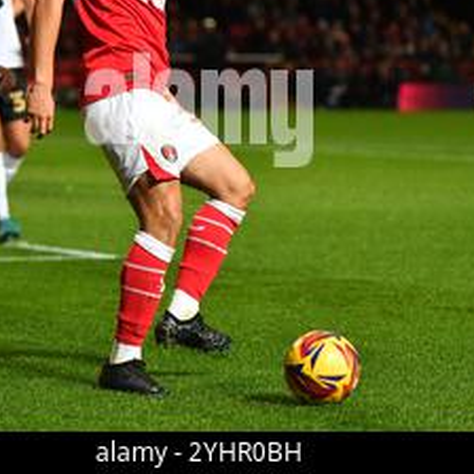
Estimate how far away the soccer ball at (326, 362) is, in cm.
618.0
